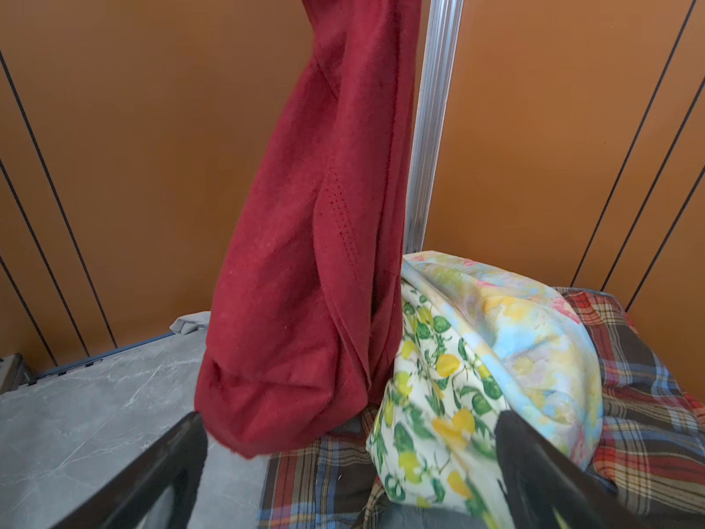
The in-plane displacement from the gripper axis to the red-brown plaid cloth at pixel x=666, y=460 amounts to 28.5 cm to the right and 18.4 cm down.
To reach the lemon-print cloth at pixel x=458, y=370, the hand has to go right.
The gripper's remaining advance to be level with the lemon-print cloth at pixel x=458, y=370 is 10.4 cm.
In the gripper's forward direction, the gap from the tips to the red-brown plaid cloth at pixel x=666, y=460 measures 9.5 cm.
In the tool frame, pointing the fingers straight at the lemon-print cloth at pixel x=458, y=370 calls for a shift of 8.5 cm to the right and 8.8 cm down.
